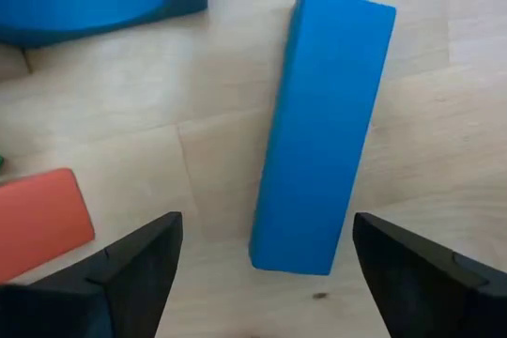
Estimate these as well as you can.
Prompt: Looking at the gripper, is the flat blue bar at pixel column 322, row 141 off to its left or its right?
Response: right

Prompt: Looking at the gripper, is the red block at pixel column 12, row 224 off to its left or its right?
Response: left

